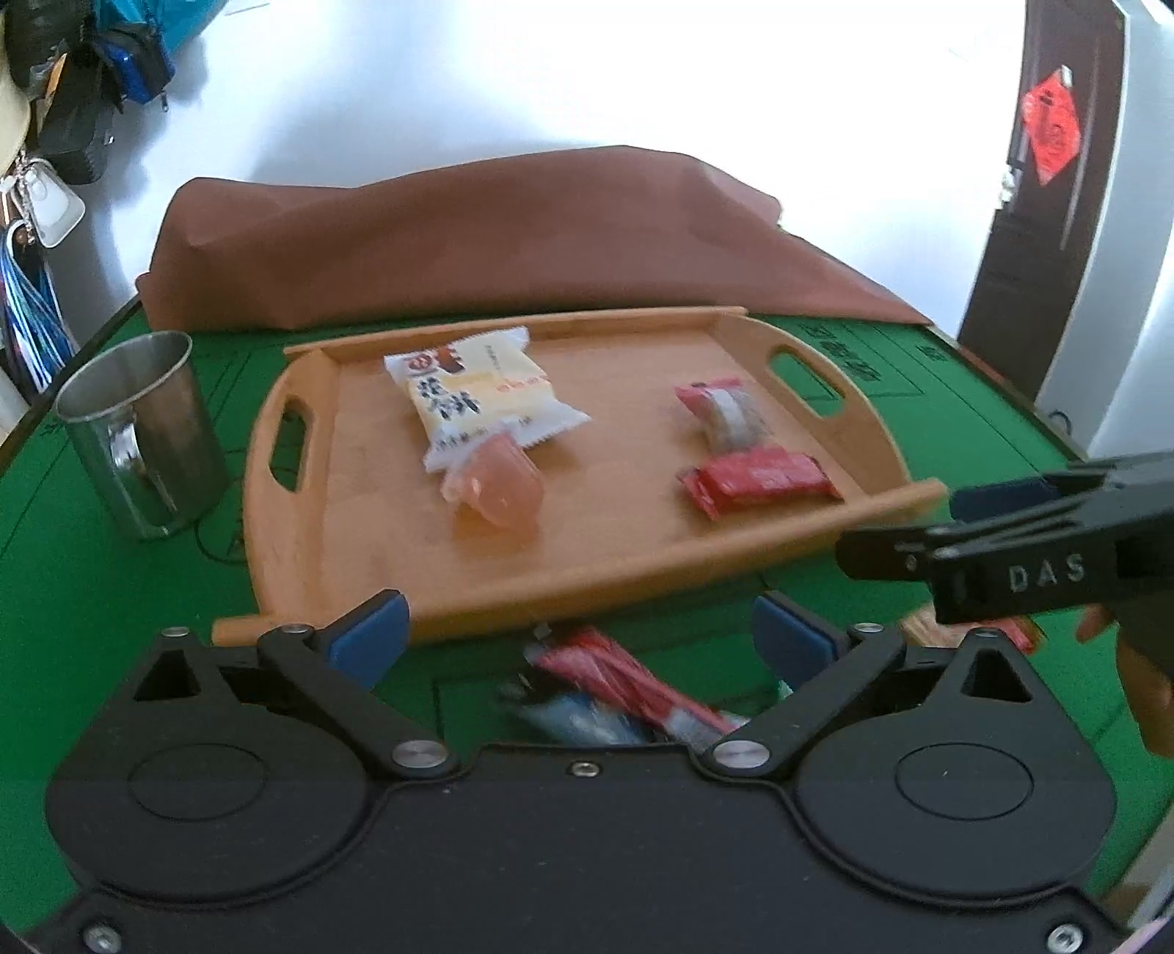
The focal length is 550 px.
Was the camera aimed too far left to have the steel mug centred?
no
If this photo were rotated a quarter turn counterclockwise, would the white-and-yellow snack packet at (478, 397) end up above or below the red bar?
below
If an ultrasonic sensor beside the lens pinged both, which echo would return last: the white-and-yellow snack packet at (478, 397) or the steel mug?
the white-and-yellow snack packet
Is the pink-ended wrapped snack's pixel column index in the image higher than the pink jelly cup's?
yes
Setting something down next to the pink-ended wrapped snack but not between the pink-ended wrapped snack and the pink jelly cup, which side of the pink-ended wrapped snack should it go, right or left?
right
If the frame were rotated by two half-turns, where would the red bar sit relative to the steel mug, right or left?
right
